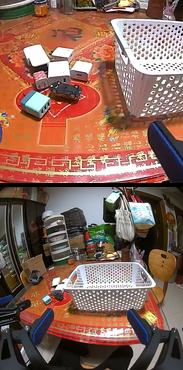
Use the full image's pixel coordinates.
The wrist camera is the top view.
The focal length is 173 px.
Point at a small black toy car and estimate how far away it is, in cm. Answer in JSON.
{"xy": [65, 89], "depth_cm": 35.0}
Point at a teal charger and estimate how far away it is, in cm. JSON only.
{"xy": [35, 104], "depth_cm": 31.1}
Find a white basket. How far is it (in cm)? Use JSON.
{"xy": [178, 87], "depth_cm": 23.9}
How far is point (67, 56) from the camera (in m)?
0.444
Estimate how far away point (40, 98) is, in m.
0.322
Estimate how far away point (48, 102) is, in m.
0.327
